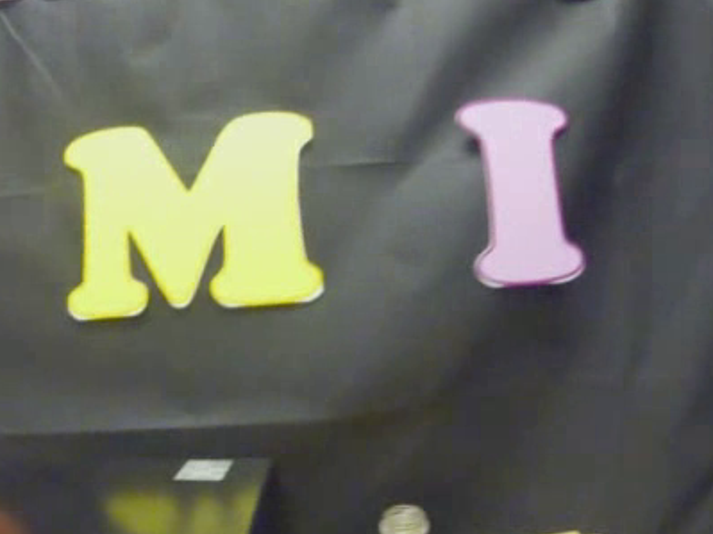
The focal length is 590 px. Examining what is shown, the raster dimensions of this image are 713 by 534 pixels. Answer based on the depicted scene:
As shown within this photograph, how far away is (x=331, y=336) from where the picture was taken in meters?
0.766

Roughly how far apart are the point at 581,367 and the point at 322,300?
1.293 ft

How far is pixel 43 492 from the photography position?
478 millimetres

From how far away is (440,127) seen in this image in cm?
80.3

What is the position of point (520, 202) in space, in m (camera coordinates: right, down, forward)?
(0.231, -0.109, 0.789)

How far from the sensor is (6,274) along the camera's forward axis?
725 mm

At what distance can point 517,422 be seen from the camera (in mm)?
774

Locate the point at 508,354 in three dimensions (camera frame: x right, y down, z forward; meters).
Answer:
(0.215, 0.135, 0.780)

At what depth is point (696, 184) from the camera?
81.9cm

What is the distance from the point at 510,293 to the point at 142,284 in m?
0.514

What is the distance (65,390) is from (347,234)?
0.473 meters

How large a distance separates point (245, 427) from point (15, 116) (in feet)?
2.113

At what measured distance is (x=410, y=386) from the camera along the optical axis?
2.513 feet

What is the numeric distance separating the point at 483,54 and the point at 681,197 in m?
0.398

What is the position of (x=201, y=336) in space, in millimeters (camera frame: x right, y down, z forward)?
(-213, 104, 759)

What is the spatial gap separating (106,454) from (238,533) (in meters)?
0.429

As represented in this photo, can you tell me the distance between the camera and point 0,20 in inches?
29.38

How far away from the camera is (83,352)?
0.738 m
